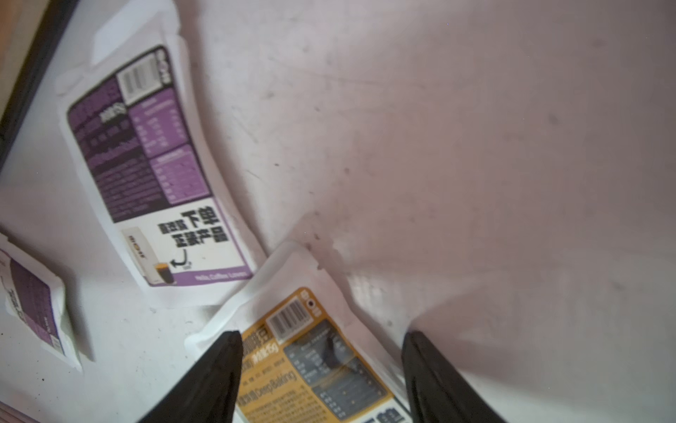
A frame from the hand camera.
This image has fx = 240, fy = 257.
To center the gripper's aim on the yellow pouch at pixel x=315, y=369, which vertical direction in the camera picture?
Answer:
Down
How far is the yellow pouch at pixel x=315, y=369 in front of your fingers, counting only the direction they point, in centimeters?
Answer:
0.5 cm
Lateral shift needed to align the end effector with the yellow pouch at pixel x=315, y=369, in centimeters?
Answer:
0.7 cm to the left
